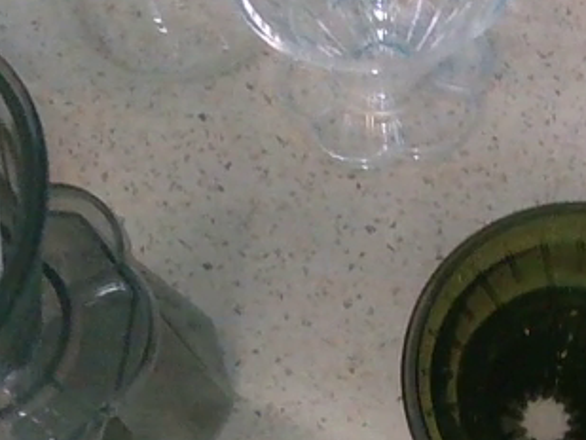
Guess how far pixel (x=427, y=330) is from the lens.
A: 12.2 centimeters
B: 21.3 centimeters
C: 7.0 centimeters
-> B
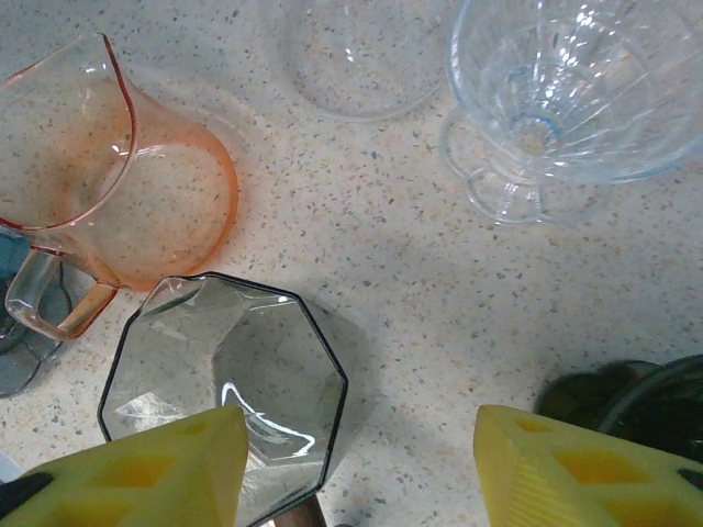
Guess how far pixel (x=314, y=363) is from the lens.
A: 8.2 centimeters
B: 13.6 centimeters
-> B
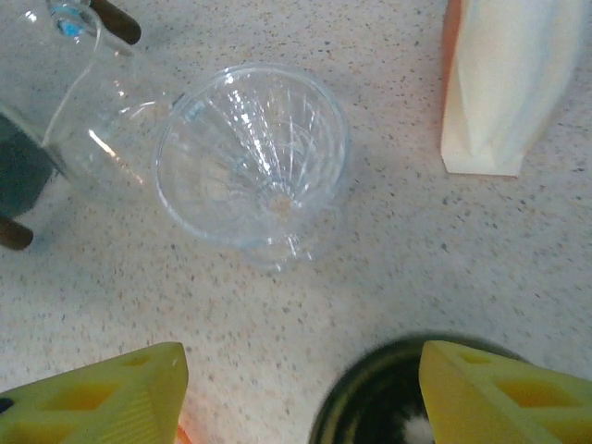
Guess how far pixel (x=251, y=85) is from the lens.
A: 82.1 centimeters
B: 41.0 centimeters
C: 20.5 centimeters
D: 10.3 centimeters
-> C
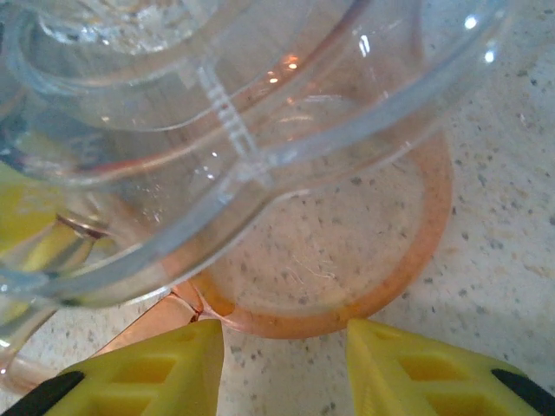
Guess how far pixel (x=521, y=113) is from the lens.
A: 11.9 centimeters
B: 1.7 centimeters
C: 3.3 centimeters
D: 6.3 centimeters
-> A
